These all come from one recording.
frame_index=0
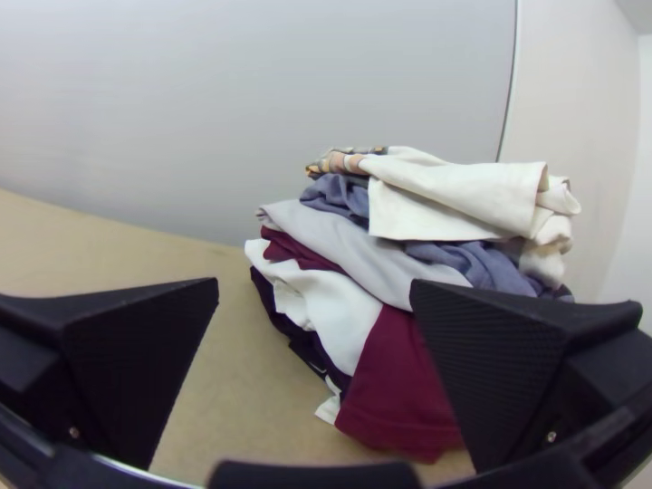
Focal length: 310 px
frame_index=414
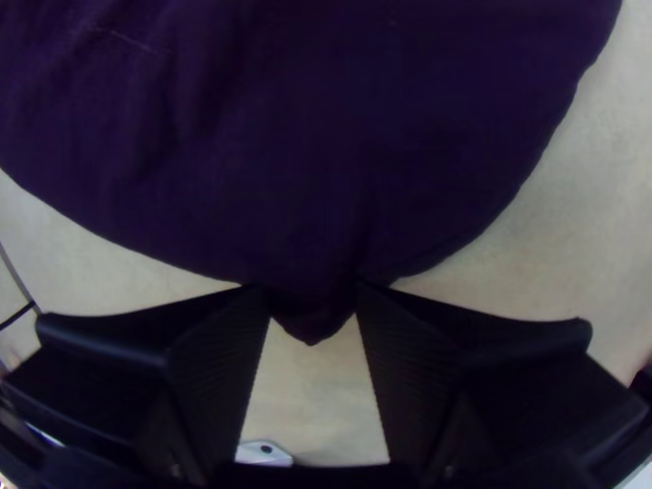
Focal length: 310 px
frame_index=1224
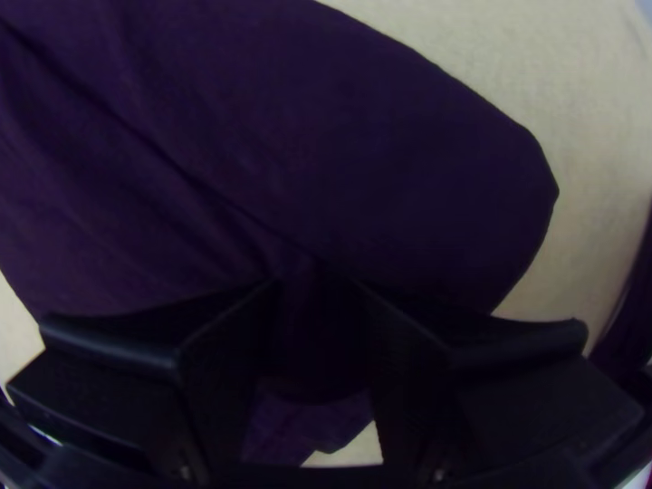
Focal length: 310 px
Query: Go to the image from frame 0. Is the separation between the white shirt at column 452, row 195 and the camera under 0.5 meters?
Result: Yes.
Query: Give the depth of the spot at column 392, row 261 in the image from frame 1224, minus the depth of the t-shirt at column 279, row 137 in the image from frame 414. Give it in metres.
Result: 0.022 meters.
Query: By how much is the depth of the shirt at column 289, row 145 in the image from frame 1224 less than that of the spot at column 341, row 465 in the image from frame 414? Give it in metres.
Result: 0.074 meters.
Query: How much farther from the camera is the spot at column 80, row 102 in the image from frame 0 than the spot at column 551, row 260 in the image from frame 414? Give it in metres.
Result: 0.333 meters.
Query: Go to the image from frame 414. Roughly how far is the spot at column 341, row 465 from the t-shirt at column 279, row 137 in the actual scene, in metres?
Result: About 0.210 meters.
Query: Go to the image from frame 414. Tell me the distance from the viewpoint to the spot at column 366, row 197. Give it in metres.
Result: About 0.100 meters.
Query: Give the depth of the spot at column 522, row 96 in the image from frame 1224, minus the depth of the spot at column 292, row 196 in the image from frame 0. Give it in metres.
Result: -0.504 meters.
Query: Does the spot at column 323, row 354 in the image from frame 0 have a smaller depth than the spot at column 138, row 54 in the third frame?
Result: No.
